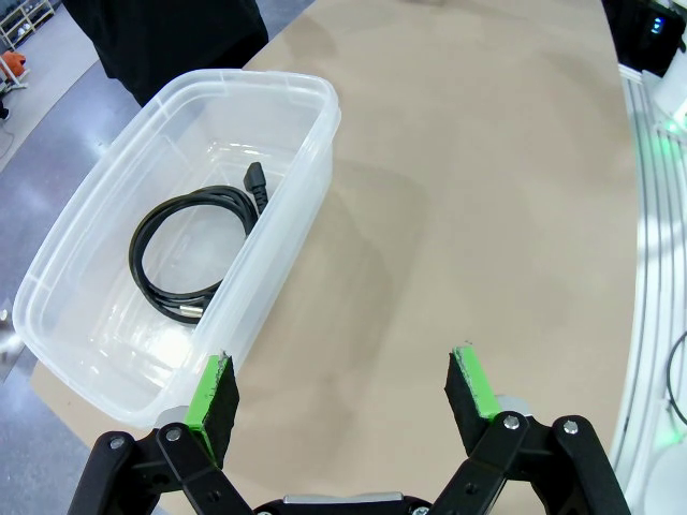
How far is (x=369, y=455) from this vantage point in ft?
0.956

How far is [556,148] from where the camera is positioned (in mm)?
418

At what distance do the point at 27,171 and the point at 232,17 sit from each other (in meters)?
2.370

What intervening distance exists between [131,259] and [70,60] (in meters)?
3.646

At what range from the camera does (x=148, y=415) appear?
0.208 m

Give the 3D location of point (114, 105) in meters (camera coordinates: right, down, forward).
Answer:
(-1.505, -1.046, 2.112)

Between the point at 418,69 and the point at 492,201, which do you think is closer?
the point at 492,201

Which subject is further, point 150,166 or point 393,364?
point 150,166

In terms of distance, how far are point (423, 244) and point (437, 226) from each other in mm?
25

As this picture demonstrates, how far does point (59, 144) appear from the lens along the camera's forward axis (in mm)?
2041

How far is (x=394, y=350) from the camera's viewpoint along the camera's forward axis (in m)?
0.330

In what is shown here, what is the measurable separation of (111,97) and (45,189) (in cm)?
79.8

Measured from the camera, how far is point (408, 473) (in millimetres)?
280

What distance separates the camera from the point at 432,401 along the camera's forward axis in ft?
1.003

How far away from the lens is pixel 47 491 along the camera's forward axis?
3.521 ft

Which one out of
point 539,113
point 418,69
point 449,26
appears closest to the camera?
point 539,113

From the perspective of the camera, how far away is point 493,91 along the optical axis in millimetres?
474

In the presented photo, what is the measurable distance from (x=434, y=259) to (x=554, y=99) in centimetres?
32.6

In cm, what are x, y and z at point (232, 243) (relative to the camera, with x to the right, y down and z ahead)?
(-11.4, -2.2, 39.1)

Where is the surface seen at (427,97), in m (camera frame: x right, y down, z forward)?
(0.113, -0.222, 0.476)

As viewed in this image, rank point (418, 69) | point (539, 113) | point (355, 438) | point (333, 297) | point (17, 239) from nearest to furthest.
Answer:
point (355, 438) → point (333, 297) → point (539, 113) → point (418, 69) → point (17, 239)

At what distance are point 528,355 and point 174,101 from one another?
0.444 m

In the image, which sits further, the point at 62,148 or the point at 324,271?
the point at 62,148
